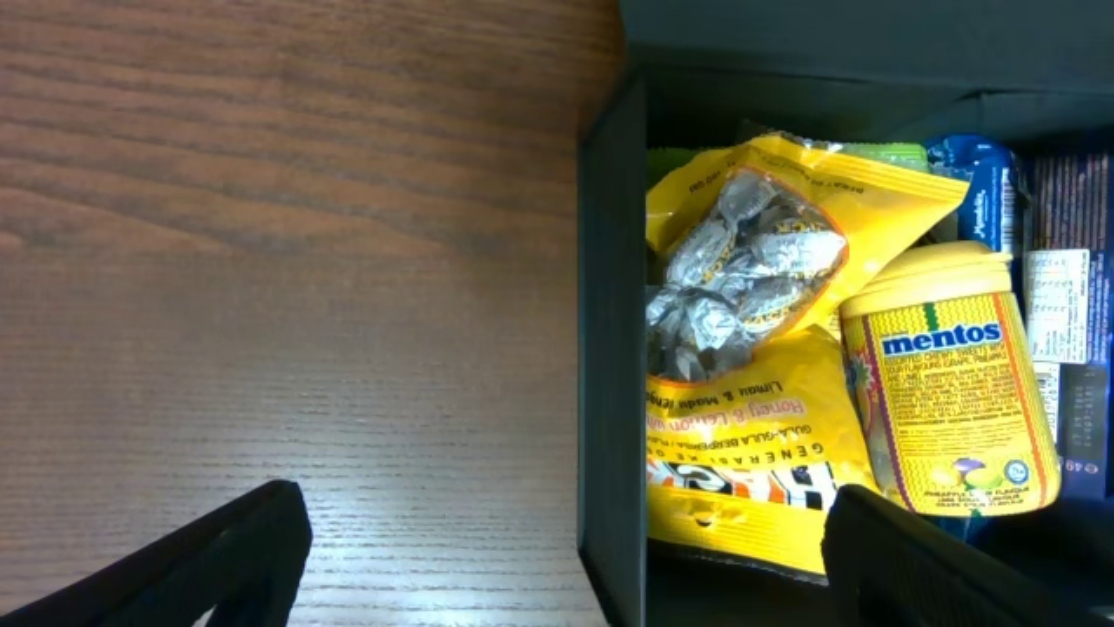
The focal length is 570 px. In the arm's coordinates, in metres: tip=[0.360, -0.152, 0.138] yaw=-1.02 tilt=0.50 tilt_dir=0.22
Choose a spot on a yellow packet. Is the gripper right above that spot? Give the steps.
Yellow packet: pixel (756, 446)
Going straight down, the gripper lands at: (498, 397)
Offset right in the image ≈ 0.077 m
Offset up in the image ≈ -0.006 m
Image right, in the arm's axes = (cos(yaw), sin(yaw)) = (cos(-1.02), sin(-1.02)) = (0.523, -0.852)
Image up, in the arm's axes = (-sin(yaw), cos(yaw)) = (0.852, 0.523)
Move = offset right × image right + offset up × image up = 0.077 × (0.523, -0.852) + (-0.006) × (0.852, 0.523) = (0.035, -0.069) m
New position = tip + move = (0.360, -0.152) + (0.035, -0.069) = (0.395, -0.221) m
Distance to move = √(0.035² + (-0.069)²) = 0.077 m
Lined up (within 0.02 m)? 0.077 ≥ 0.02, so no
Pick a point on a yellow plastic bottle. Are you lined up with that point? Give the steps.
Yellow plastic bottle: pixel (965, 462)
Going straight down, the gripper lands at: (498, 397)
Offset right in the image ≈ 0.149 m
Offset up in the image ≈ -0.012 m
Image right, in the arm's axes = (cos(yaw), sin(yaw)) = (cos(-1.02), sin(-1.02)) = (0.523, -0.852)
Image up, in the arm's axes = (-sin(yaw), cos(yaw)) = (0.852, 0.523)
Move = offset right × image right + offset up × image up = 0.149 × (0.523, -0.852) + (-0.012) × (0.852, 0.523) = (0.068, -0.133) m
New position = tip + move = (0.360, -0.152) + (0.068, -0.133) = (0.428, -0.285) m
Distance to move = √(0.068² + (-0.133)²) = 0.149 m
Lined up (within 0.02 m)? 0.149 ≥ 0.02, so no
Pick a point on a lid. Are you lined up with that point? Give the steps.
Lid: pixel (980, 44)
Going straight down, the gripper lands at: (498, 397)
Offset right in the image ≈ 0.154 m
Offset up in the image ≈ 0.128 m
Image right, in the arm's axes = (cos(yaw), sin(yaw)) = (cos(-1.02), sin(-1.02)) = (0.523, -0.852)
Image up, in the arm's axes = (-sin(yaw), cos(yaw)) = (0.852, 0.523)
Move = offset right × image right + offset up × image up = 0.154 × (0.523, -0.852) + 0.128 × (0.852, 0.523) = (0.190, -0.064) m
New position = tip + move = (0.360, -0.152) + (0.190, -0.064) = (0.550, -0.216) m
Distance to move = √(0.190² + (-0.064)²) = 0.200 m
Lined up (within 0.02 m)? 0.200 ≥ 0.02, so no
